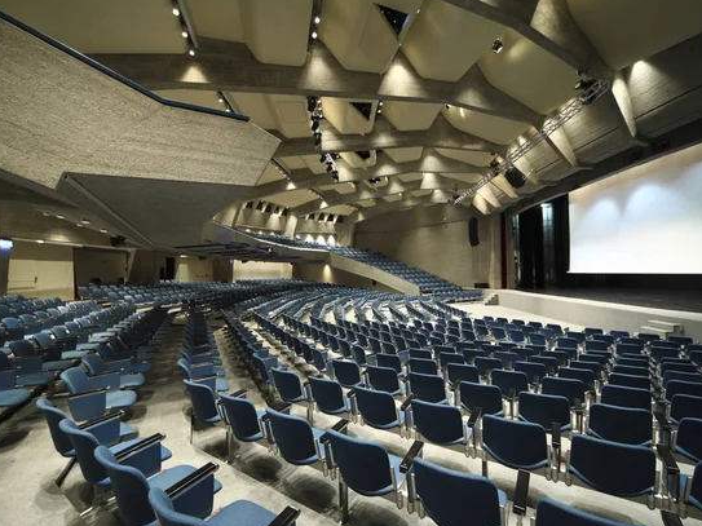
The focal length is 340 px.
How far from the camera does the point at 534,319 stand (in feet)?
44.5

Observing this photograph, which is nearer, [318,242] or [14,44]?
[14,44]

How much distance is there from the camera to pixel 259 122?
13.2 metres

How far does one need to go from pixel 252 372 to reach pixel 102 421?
3006 mm

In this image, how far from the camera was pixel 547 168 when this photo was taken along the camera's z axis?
12477 millimetres

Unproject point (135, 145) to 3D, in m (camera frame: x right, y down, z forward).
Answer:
(-2.63, -1.43, 4.10)

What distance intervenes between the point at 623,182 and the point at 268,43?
43.5ft

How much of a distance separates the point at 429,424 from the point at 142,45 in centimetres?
984

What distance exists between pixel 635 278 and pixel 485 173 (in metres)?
11.1

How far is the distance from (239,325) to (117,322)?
3867mm

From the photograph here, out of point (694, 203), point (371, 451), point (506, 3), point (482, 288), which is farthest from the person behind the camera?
point (482, 288)

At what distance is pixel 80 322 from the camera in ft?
26.7

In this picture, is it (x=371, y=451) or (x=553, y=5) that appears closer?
(x=371, y=451)

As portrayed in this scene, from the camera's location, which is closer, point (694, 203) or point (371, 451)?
point (371, 451)

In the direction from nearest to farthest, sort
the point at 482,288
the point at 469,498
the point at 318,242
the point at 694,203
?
the point at 469,498 → the point at 694,203 → the point at 482,288 → the point at 318,242

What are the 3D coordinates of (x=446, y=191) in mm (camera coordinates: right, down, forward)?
(6495, -4809, 22637)

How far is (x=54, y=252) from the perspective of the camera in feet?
59.9

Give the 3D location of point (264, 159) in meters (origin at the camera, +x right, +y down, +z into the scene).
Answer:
(-1.21, -1.45, 4.70)

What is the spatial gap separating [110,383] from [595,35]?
10697 mm

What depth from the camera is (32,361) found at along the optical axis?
466 centimetres

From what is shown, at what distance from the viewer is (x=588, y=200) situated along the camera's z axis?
47.0 ft

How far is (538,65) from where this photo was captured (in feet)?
27.8

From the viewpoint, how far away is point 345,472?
94.1 inches
